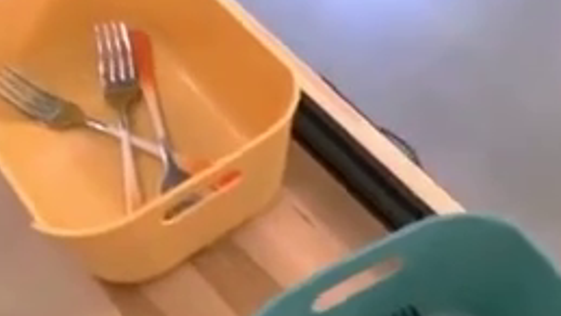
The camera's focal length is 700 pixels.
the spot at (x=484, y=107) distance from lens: 158 centimetres.
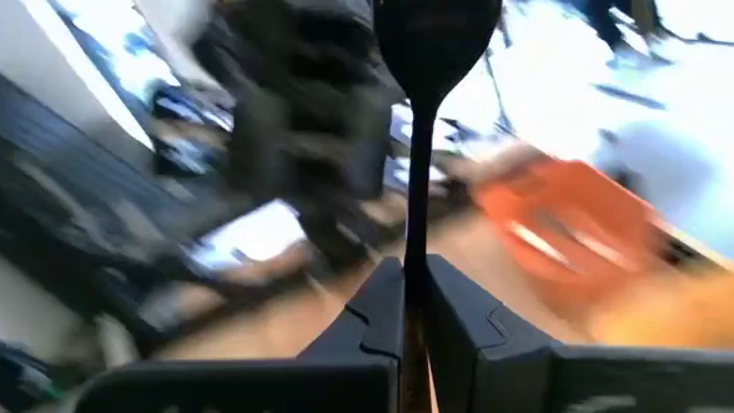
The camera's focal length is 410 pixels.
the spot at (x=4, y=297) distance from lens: 74 centimetres.
